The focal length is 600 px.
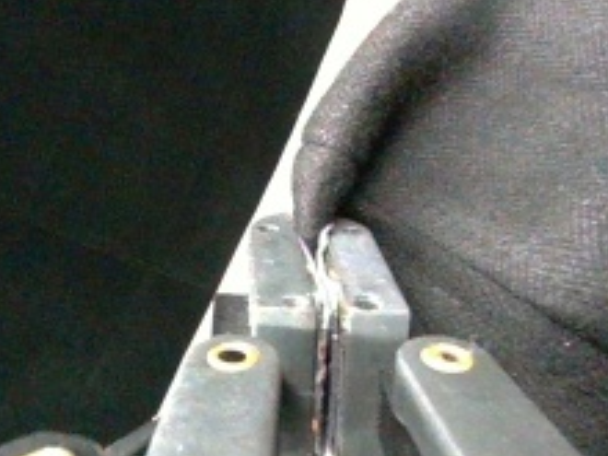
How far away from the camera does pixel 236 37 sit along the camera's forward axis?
1.27 metres

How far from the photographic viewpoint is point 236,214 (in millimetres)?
1395

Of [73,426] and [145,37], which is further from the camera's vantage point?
[73,426]

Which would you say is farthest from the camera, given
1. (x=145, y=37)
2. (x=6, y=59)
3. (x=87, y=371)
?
(x=87, y=371)

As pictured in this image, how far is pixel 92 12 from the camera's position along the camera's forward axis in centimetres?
107.9

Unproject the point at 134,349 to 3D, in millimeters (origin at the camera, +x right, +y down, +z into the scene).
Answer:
(-392, 279, 1347)

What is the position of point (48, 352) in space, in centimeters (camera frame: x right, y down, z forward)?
(-54.4, 26.5, 122.8)

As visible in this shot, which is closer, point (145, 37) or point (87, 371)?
point (145, 37)

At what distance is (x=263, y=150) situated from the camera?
1.39m

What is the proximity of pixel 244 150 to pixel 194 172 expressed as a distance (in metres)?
0.13

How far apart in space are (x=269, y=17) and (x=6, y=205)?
2.219 feet

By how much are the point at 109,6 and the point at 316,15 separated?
0.49 metres

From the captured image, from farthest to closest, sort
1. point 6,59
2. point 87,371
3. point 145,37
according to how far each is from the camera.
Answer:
point 87,371, point 145,37, point 6,59

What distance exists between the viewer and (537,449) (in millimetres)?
61

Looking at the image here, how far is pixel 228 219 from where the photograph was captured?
1.39 m

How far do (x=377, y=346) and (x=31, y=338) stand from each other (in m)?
1.27

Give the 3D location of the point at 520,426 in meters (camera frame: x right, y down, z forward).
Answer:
(0.022, 0.021, 0.064)

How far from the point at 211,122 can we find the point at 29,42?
40.2 centimetres

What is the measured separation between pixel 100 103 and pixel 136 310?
467 mm

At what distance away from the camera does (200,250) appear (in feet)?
4.49

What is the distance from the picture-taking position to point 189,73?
1224 mm

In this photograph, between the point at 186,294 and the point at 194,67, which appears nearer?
the point at 194,67

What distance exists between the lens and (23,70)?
103.3cm
